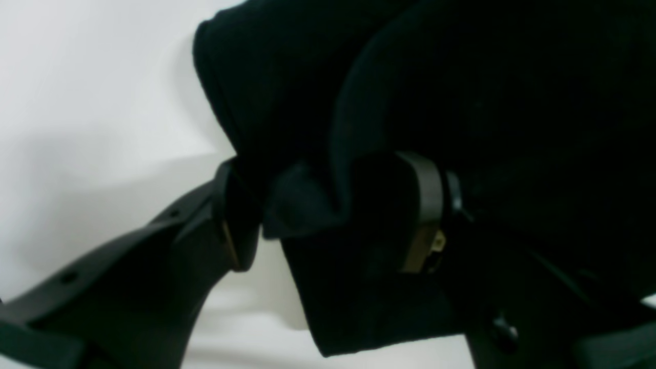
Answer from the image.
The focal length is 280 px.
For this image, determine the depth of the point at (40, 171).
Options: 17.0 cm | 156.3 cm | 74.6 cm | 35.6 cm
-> 17.0 cm
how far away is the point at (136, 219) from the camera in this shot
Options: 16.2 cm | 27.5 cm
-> 16.2 cm
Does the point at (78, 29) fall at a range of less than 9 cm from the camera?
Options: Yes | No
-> No
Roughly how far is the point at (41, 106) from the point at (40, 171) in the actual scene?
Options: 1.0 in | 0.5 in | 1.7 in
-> 1.7 in
